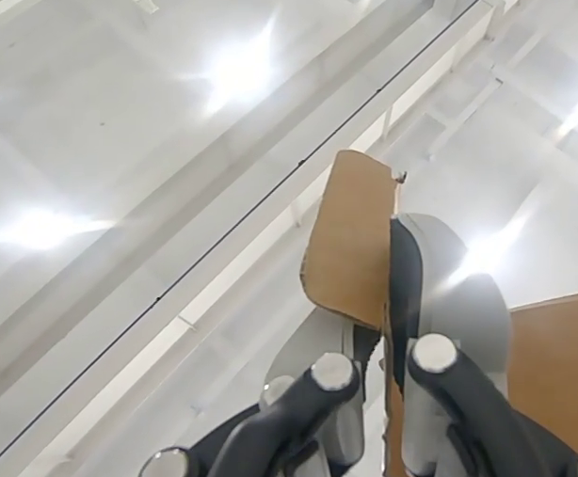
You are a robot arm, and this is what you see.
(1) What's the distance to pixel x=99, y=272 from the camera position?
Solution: 4.36 meters
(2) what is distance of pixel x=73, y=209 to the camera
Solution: 4.30 meters
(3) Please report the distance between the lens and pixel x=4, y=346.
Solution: 4.30 meters
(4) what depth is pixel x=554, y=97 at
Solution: 3.84 meters
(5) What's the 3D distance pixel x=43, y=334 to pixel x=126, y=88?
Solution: 2.31 meters
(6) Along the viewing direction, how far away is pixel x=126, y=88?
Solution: 4.37 meters
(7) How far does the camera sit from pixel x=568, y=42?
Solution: 3.96 meters
